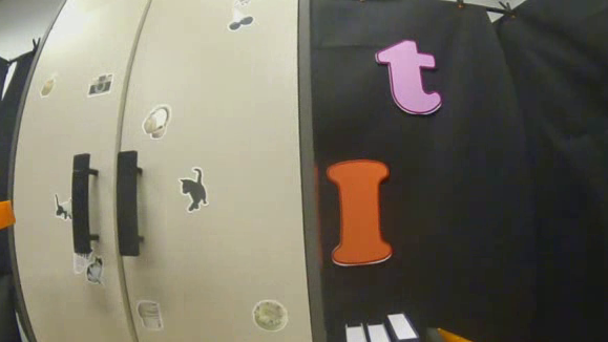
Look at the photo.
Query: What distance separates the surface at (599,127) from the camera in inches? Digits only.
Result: 25.7
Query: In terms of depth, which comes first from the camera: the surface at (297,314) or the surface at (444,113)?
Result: surface at (297,314)
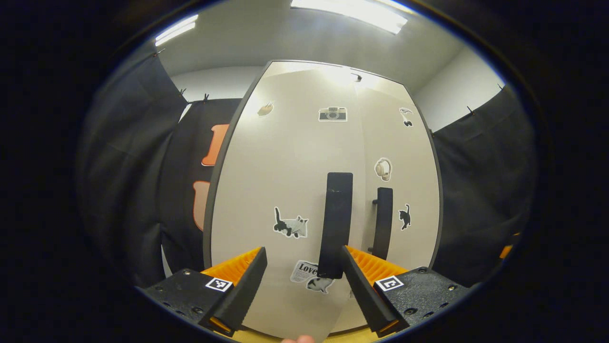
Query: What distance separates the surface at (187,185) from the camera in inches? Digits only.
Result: 25.7
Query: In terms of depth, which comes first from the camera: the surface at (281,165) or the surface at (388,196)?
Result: surface at (388,196)
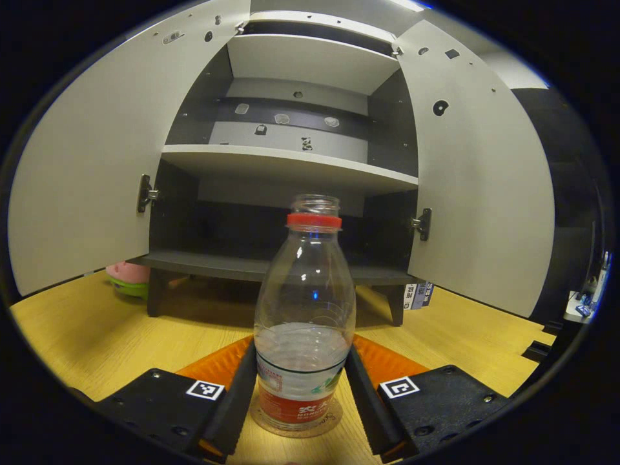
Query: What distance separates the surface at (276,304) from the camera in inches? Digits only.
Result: 3.9
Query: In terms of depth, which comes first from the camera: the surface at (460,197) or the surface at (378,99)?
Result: surface at (460,197)
